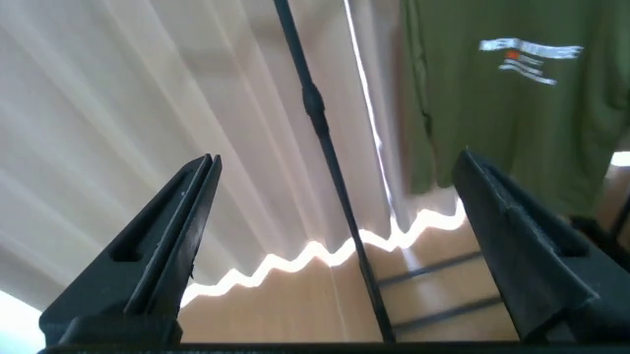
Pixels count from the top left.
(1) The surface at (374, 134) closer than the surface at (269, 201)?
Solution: yep
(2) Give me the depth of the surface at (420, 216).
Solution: 1148 millimeters
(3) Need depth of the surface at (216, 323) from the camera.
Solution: 1282 millimeters
